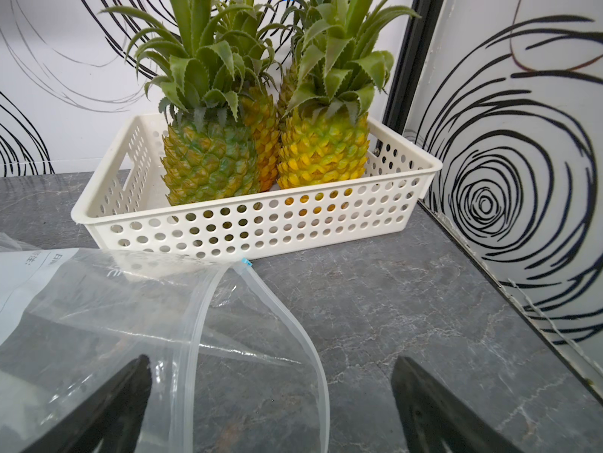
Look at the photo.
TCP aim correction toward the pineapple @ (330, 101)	Right: 4.8 cm and up: 8.0 cm.
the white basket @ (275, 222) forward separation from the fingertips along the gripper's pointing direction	16.0 cm.
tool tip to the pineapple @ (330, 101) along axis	17.4 cm.
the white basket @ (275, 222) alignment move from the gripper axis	Right: 0.2 cm and down: 2.0 cm.
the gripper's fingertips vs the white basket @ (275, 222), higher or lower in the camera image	Lower.
